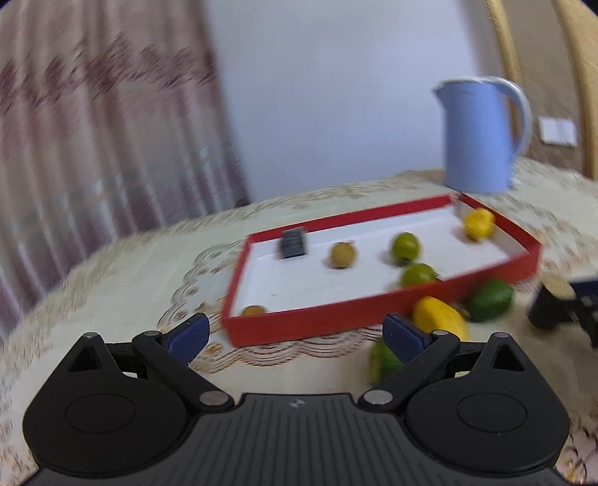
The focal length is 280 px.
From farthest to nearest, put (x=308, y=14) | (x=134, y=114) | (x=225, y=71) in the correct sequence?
(x=225, y=71) > (x=308, y=14) > (x=134, y=114)

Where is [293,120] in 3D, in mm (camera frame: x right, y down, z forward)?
(-16, -579, 1180)

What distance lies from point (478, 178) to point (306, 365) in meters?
0.48

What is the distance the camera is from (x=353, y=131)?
3.692 feet

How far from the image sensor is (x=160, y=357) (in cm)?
7.7

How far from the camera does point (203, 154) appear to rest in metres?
1.19

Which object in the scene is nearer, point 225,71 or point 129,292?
point 129,292

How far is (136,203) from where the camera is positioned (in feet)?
2.98

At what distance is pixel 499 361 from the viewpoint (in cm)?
7.4

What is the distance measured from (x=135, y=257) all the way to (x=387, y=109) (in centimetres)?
106.5

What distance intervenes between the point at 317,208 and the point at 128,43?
985 mm

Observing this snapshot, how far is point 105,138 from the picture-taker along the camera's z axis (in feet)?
2.51

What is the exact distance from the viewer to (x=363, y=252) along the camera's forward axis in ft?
1.11

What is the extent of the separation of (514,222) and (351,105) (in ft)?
3.10

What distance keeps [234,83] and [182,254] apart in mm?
1077

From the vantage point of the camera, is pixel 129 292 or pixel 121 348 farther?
pixel 129 292

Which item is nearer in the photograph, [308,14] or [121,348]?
[121,348]

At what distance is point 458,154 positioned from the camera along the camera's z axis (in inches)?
18.37

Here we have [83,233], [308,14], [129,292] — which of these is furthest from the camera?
[308,14]

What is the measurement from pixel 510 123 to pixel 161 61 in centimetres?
141.3

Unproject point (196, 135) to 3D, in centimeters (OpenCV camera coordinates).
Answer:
(-45.9, -51.4, 114.6)

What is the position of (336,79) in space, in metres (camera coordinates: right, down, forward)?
(0.166, -0.719, 1.033)

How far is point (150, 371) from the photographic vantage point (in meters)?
0.07
